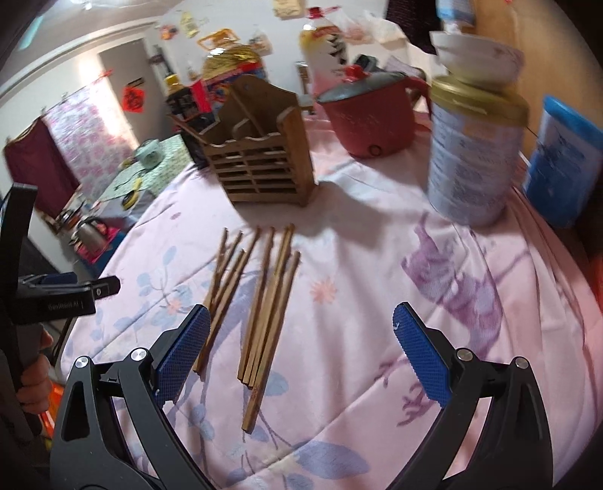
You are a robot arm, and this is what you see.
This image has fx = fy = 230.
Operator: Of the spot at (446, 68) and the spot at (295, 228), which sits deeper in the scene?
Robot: The spot at (446, 68).
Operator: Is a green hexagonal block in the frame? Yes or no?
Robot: No.
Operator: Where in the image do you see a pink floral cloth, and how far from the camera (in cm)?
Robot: (377, 234), 28.0 cm
